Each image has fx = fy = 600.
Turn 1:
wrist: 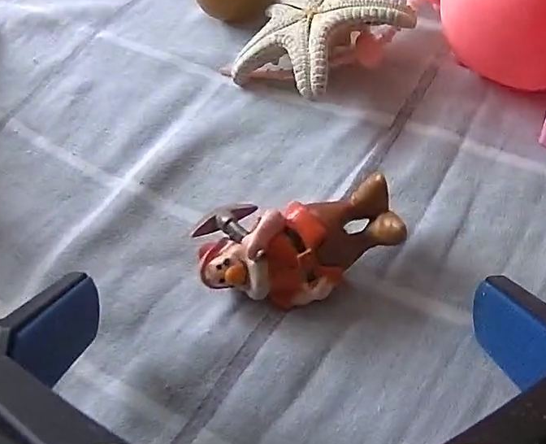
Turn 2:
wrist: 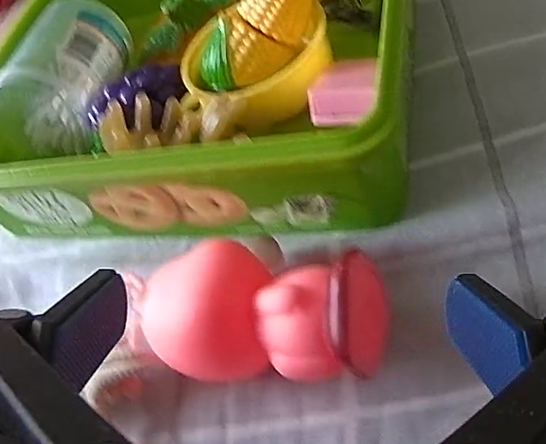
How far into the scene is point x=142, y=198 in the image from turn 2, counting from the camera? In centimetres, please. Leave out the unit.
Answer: 25.7
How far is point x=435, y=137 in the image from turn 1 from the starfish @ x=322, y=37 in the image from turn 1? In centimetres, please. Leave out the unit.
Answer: 4.9
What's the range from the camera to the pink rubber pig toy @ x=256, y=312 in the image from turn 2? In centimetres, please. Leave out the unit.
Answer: 20.4
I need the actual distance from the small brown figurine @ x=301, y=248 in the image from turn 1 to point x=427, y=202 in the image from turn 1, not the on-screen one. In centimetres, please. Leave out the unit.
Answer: 4.6
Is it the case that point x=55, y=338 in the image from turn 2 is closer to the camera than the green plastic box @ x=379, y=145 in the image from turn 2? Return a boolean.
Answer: True
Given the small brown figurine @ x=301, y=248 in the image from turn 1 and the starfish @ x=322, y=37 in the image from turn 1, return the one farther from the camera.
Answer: starfish
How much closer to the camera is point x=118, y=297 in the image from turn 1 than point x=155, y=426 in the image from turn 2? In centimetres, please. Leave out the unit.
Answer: 6.6
